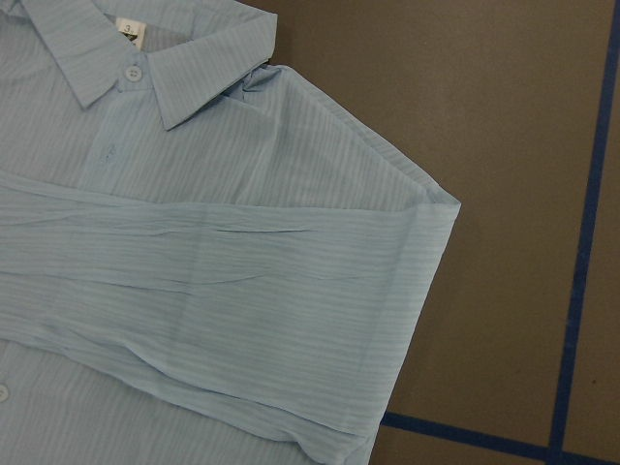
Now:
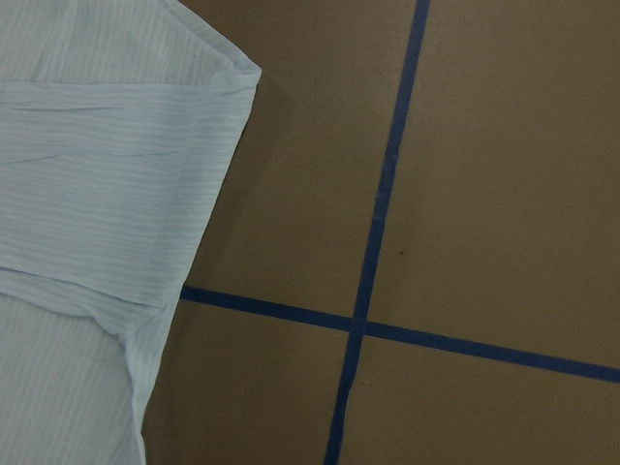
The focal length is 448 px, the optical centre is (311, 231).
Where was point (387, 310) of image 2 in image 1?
[582, 440]
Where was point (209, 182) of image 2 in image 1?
[413, 311]
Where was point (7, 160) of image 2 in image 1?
[209, 280]
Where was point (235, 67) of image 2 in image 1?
[429, 195]
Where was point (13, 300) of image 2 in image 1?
[214, 423]
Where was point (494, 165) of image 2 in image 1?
out of view
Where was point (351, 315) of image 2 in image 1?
[546, 444]
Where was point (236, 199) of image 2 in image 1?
[430, 323]
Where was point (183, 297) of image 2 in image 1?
[381, 423]
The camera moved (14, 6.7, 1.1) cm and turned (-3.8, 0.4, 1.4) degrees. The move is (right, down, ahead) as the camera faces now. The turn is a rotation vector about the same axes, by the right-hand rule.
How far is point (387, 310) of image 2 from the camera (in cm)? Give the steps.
In image 1: (582, 440)
Lens distortion: small
With the camera's turn undone = (582, 440) rotated by (3.8, -0.4, -1.4) degrees = (575, 398)
Disparity in x = 575 - 387 = 188 px
Pixels from centre = 575 - 311 = 264 px
Depth = (focal length * move right - pixels from centre * move ahead) / disparity = (448 * 14 - 264 * 1.1) / 188 = (6272 - 290.4) / 188 = 5981.6 / 188 = 31.8 cm
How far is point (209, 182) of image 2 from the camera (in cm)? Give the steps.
In image 1: (413, 311)
Lens distortion: small
With the camera's turn undone = (413, 311) rotated by (3.8, -0.4, -1.4) degrees = (410, 278)
Disparity in x = 410 - 209 = 201 px
Pixels from centre = 410 - 311 = 99 px
Depth = (focal length * move right - pixels from centre * move ahead) / disparity = (448 * 14 - 99 * 1.1) / 201 = (6272 - 108.9) / 201 = 6163.1 / 201 = 30.7 cm
